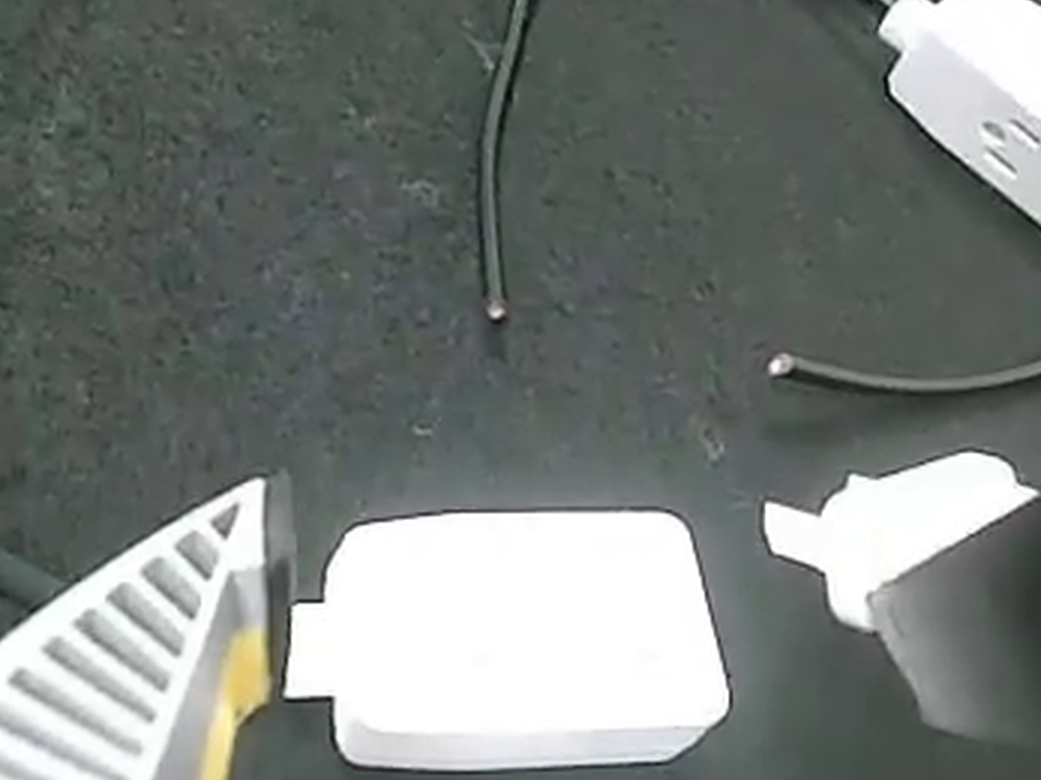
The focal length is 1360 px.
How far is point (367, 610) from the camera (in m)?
0.176
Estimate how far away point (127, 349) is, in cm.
20.4
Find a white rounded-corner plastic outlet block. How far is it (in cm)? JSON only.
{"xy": [475, 640], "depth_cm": 17.7}
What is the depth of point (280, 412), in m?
0.205
